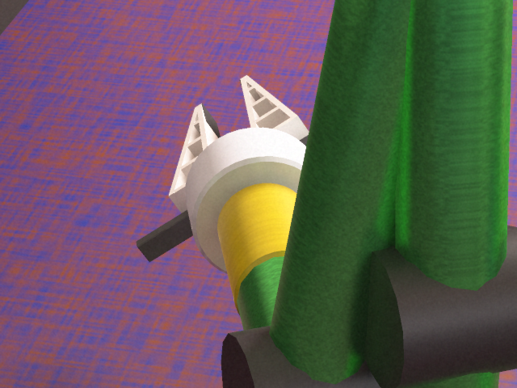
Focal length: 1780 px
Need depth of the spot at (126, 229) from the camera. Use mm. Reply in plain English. Approximately 1069 mm.
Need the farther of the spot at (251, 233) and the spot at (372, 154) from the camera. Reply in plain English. The farther one is the spot at (251, 233).
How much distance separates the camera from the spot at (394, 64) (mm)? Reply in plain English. Roughly 629 mm.
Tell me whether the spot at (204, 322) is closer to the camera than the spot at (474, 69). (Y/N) N
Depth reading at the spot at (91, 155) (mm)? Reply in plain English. Its depth is about 1148 mm.
